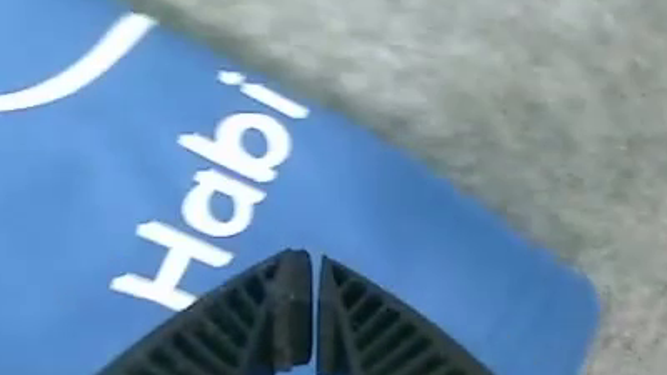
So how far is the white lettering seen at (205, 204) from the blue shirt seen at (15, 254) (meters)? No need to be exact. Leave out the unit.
0.04
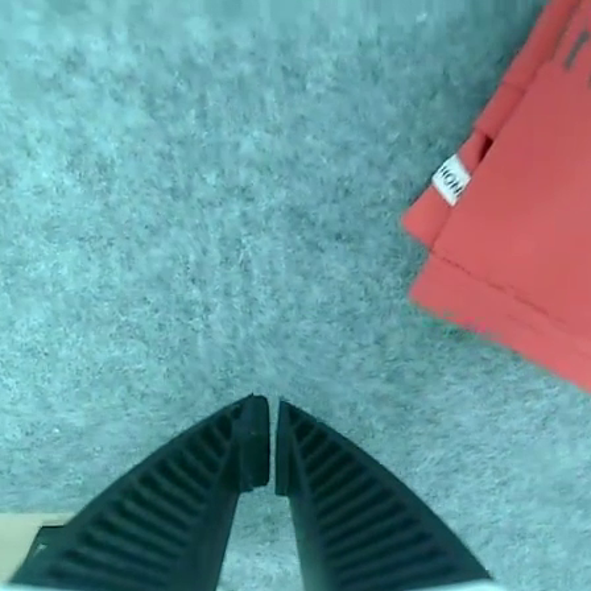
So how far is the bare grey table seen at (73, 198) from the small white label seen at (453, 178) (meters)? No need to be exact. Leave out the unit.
0.13
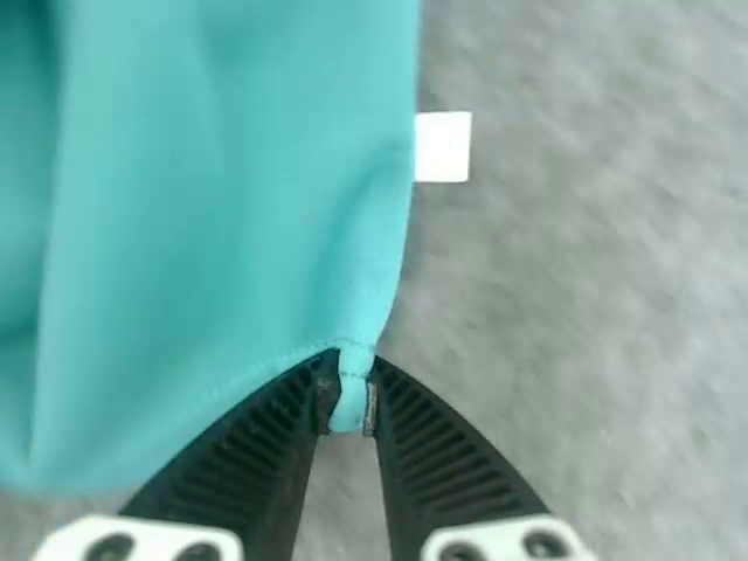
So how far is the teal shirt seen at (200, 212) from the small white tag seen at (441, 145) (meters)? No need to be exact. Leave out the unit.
0.06
